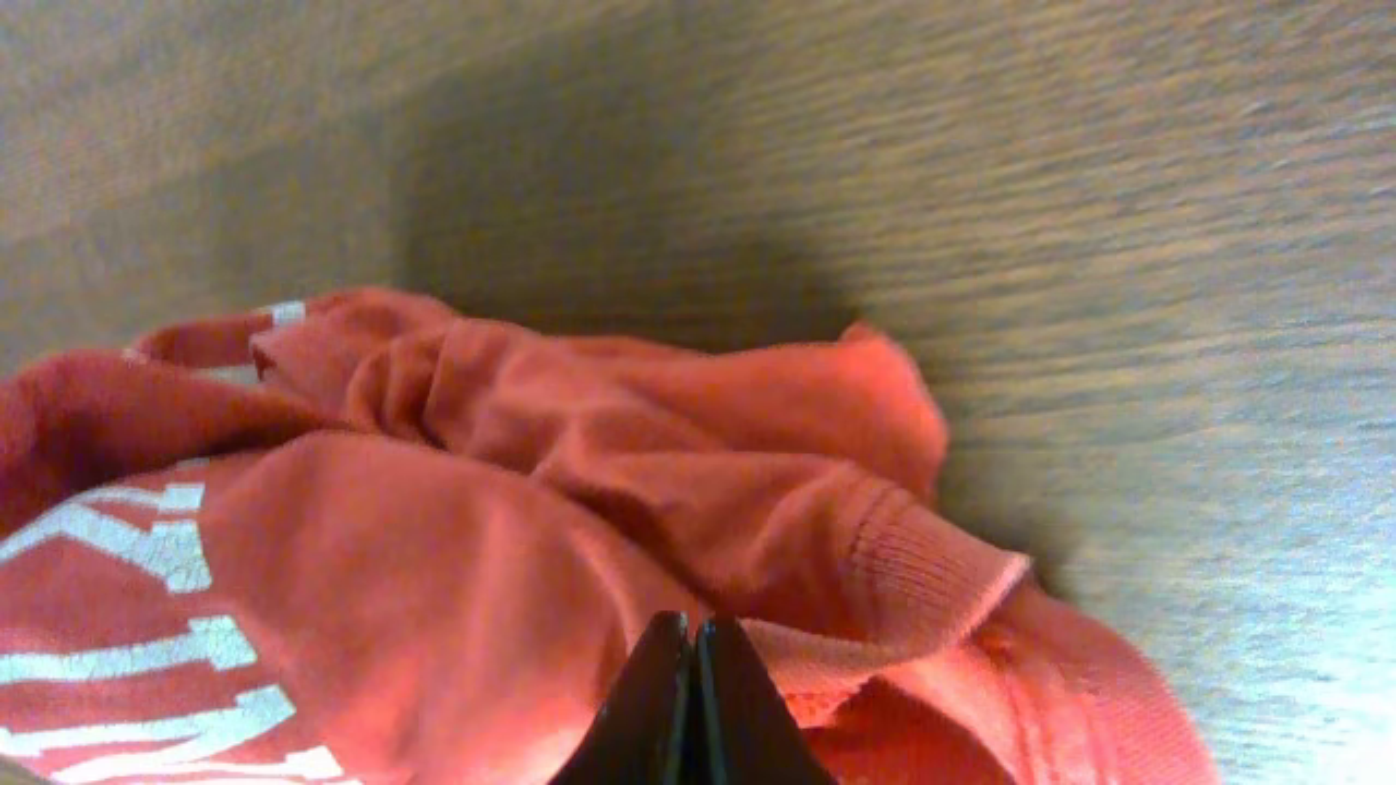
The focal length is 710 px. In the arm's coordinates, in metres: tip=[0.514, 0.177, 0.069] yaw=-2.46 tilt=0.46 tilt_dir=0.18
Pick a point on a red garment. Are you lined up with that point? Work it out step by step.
Red garment: at (341, 602)
Going straight down, the gripper lands at: (745, 581)
Offset right in the image ≈ -0.055 m
Offset up in the image ≈ -0.001 m
Image right, in the arm's axes = (cos(yaw), sin(yaw)) = (cos(-2.46), sin(-2.46)) = (-0.777, -0.630)
Image up, in the arm's axes = (-sin(yaw), cos(yaw)) = (0.630, -0.777)
Move = offset right × image right + offset up × image up = -0.055 × (-0.777, -0.630) + (-0.001) × (0.630, -0.777) = (0.042, 0.035) m
Goal = tip + move = (0.514, 0.177) + (0.042, 0.035) = (0.556, 0.212) m
Distance to move = √(0.042² + 0.035²) = 0.055 m
Lined up (within 0.02 m)? 0.055 ≥ 0.02, so no
